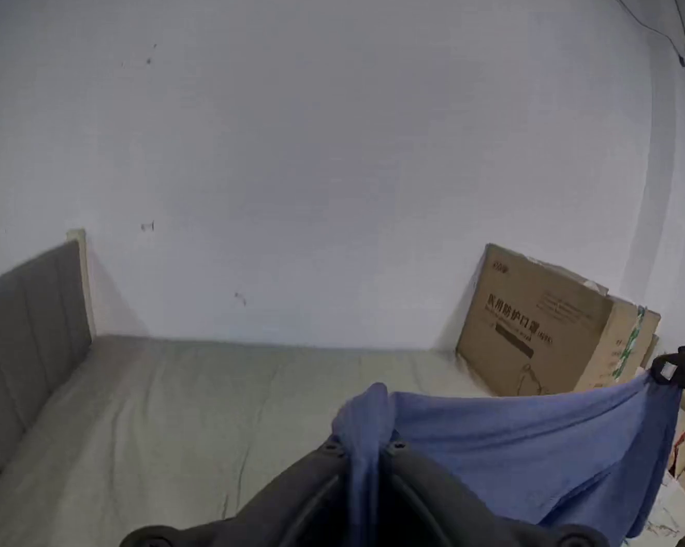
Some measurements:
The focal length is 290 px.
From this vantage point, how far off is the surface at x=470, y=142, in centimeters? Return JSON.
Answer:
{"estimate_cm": 96.2}
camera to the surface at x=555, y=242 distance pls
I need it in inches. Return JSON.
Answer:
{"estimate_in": 45.8}
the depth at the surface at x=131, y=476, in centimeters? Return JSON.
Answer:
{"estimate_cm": 40.2}
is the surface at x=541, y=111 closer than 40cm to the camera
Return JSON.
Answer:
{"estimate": false}
